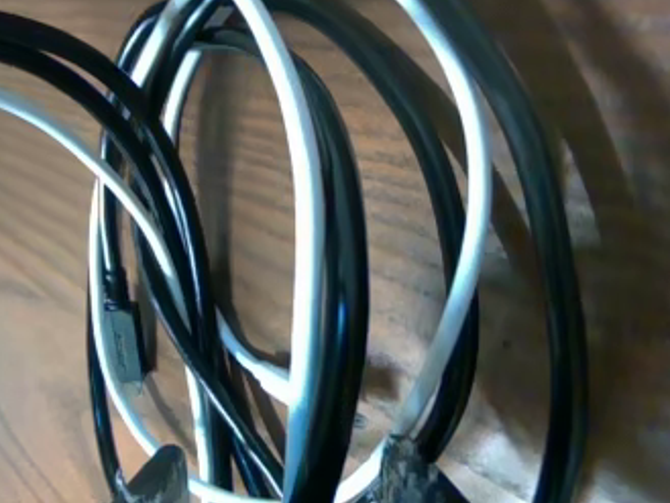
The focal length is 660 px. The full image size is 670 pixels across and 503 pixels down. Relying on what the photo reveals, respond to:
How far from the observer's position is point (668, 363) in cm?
8.9

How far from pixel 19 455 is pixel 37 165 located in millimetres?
122

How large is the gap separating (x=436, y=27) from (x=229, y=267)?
72 mm

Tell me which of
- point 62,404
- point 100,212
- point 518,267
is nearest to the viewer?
point 518,267

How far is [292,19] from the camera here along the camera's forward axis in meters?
0.124

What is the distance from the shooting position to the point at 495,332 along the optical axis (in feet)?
0.346

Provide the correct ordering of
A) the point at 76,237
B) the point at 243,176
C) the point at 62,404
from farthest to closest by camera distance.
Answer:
1. the point at 62,404
2. the point at 76,237
3. the point at 243,176

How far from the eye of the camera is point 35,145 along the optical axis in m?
0.204

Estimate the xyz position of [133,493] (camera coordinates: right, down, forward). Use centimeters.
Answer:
(-2.4, 2.8, 7.4)

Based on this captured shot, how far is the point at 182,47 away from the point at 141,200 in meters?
0.034

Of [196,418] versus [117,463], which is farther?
[117,463]

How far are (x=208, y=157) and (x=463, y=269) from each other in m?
0.072

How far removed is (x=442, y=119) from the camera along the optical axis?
0.107 meters

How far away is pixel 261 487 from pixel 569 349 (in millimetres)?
75

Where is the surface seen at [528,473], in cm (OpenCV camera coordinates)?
(3.0, 3.4, 10.5)

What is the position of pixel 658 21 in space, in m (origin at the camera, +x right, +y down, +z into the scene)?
(0.039, -0.028, 0.086)

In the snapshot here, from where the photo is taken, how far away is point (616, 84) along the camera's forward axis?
0.295 feet

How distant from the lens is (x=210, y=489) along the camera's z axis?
13.8 centimetres

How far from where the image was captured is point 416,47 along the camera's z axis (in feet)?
0.356

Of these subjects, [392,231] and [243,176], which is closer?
[392,231]

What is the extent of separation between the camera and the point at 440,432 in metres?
0.107
